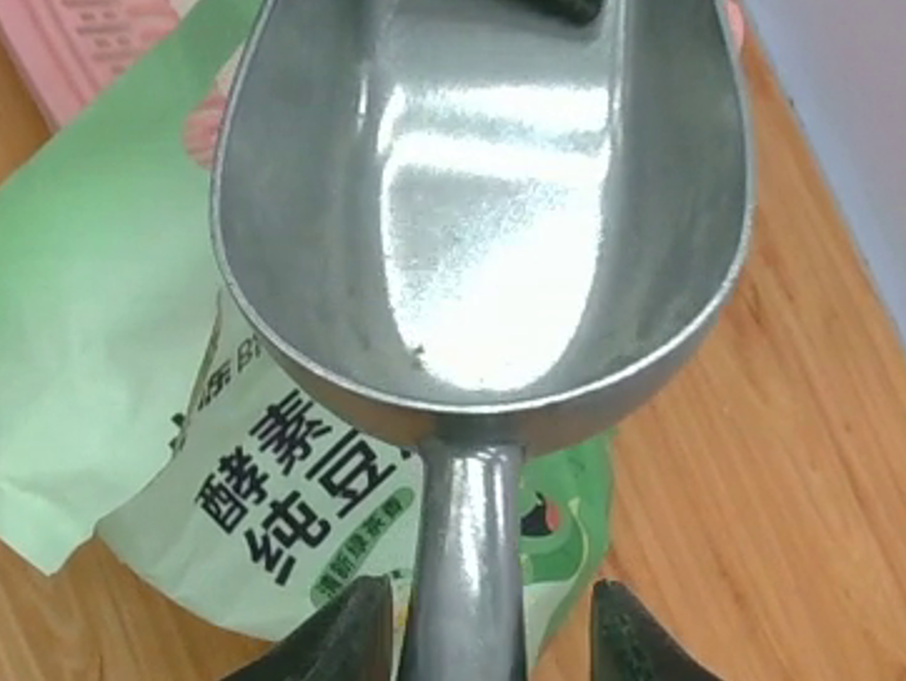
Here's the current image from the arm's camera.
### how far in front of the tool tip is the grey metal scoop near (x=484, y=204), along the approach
approx. 2.6 inches

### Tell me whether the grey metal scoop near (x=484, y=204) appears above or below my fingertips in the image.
above

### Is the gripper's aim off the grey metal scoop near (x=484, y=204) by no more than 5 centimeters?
yes

